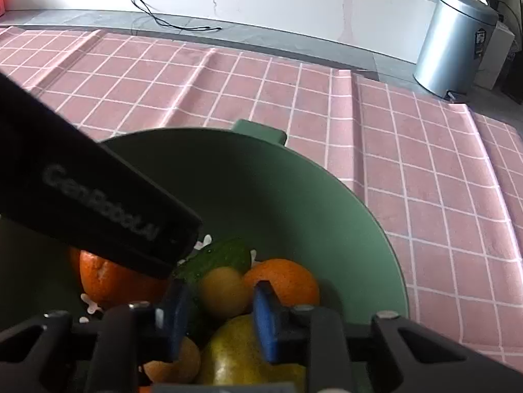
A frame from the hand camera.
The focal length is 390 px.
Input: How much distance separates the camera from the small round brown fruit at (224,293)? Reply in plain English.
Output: It's roughly 183 mm from the lens.
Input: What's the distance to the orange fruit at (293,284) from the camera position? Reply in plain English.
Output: The camera is 190 mm from the orange fruit at (293,284).
